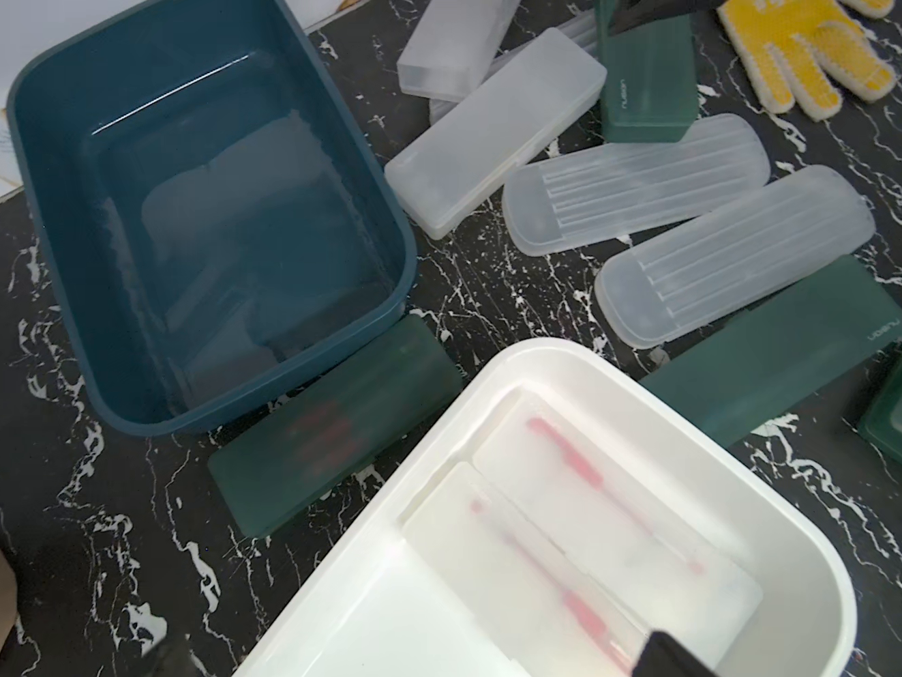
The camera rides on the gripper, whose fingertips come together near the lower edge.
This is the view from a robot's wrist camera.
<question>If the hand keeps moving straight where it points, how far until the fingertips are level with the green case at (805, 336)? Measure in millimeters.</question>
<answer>257 mm</answer>
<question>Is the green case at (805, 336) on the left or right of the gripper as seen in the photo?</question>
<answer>right</answer>
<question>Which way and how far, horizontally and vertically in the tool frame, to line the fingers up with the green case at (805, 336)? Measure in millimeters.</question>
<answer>right 284 mm / down 26 mm</answer>
